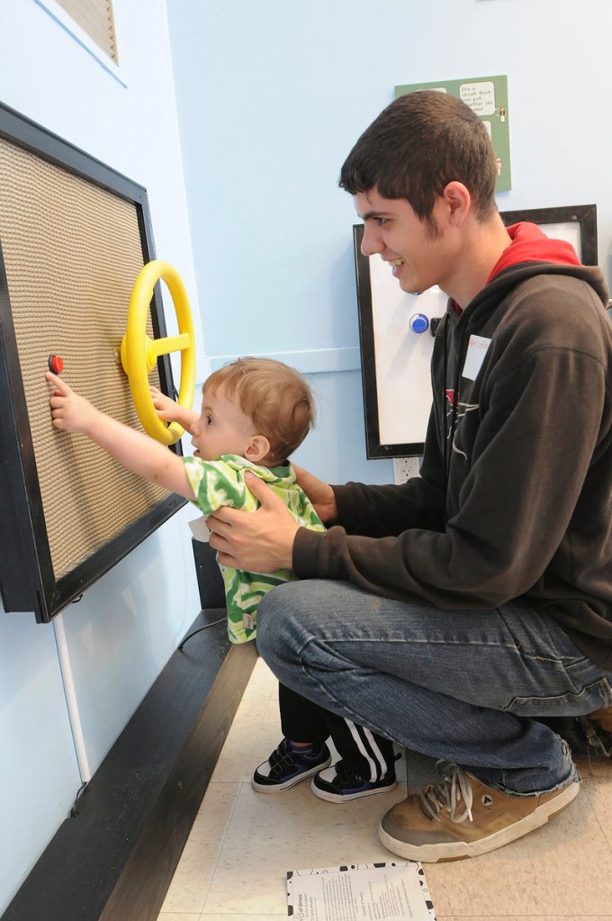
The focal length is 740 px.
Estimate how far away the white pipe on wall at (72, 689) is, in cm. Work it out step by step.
Opposite edges: (56, 616), (87, 783)
True span ≈ 28.1 cm
Apparent span = √((87 − 56)² + (783 − 616)²) = 170 px
Distance = focal length × true span ÷ apparent span = 740 × 28.1 ÷ 170 = 122.3 cm
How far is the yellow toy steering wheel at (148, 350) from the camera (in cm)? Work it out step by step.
Opposite edges: (159, 260), (159, 442)
True span ≈ 33.5 cm
Apparent span = 442 − 260 = 182 px
Distance = focal length × true span ÷ apparent span = 740 × 33.5 ÷ 182 = 136.2 cm
